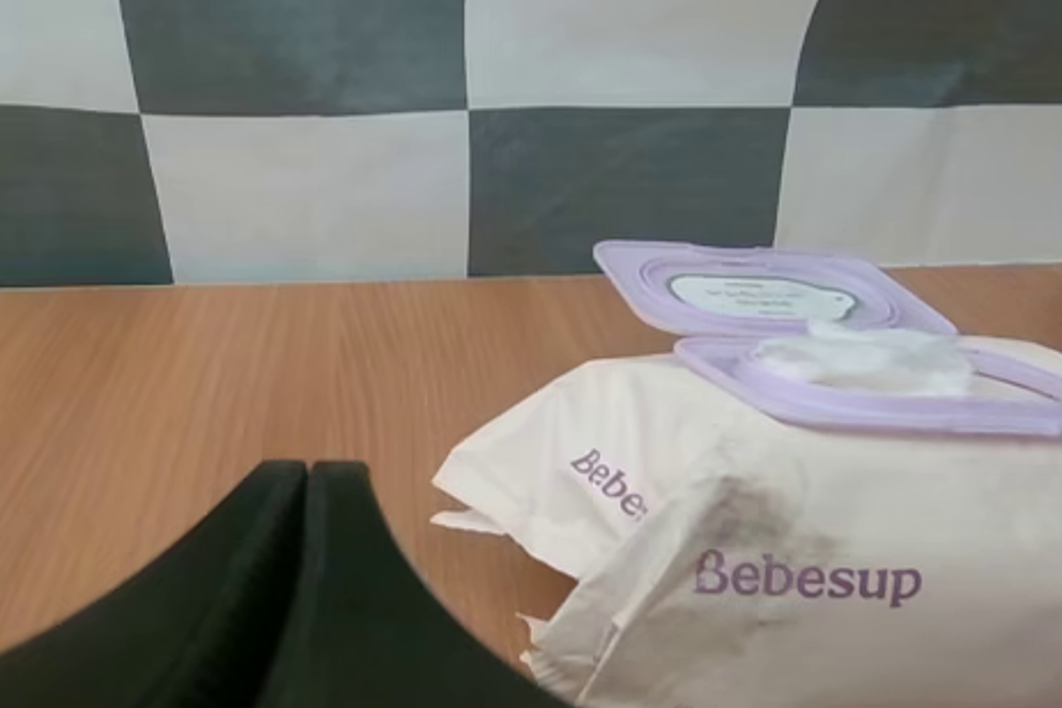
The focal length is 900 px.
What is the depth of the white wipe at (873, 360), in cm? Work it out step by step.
Real size: about 6.0 cm
Endpoints: (755, 351), (973, 368)
Size in the image = sqrt((973 - 755)^2 + (368 - 351)^2) = 219 px
Distance from the camera = focal length * real size / size in the image = 900 * 6.0 / 219 = 24.7 cm
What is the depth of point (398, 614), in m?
0.078
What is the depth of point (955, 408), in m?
0.228
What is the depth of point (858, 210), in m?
0.445
